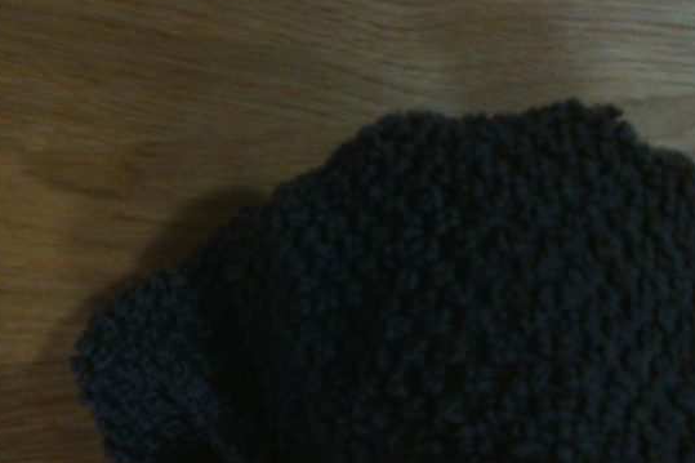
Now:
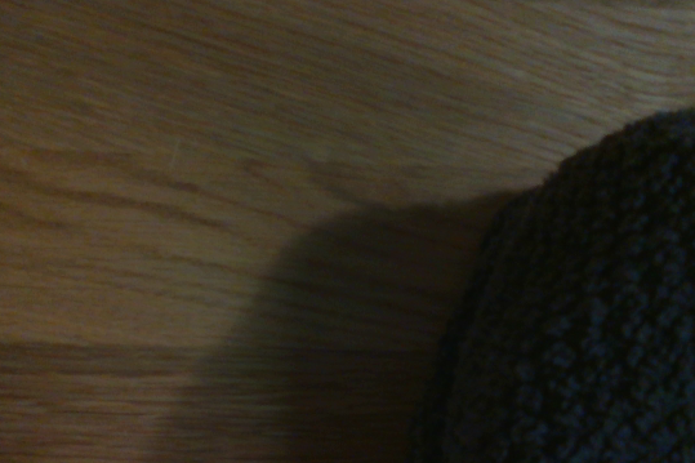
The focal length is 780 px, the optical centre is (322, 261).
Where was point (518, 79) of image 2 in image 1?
[258, 30]
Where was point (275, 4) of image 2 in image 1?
out of view
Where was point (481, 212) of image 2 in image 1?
[224, 186]
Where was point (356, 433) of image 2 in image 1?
[95, 447]
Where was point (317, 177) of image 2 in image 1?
[35, 169]
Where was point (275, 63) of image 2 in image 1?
out of view
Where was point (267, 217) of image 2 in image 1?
out of view
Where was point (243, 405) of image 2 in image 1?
out of view
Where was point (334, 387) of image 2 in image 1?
[68, 400]
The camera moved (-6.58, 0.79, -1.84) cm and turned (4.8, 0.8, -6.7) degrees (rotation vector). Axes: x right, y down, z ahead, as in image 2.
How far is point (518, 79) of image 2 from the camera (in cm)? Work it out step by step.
Match in image 1: (258, 30)
Lens distortion: small
Without the rotation = (258, 30) rotated by (-4.8, -0.8, 6.7) degrees = (272, 93)
Disparity in x = 272 − 518 = -246 px
Pixels from centre = 272 − 322 = -50 px
Depth = (focal length × move right − pixels from centre × move ahead) / disparity = (780 × (-6.58) − (-50) × (-1.84)) / (-246) = (-5132.4 − 92) / (-246) = -5224.4 / (-246) = 21.2 cm
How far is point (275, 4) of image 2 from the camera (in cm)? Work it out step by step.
Match in image 1: out of view, so can't triangulate
Depth by eye ≈ 21.2 cm
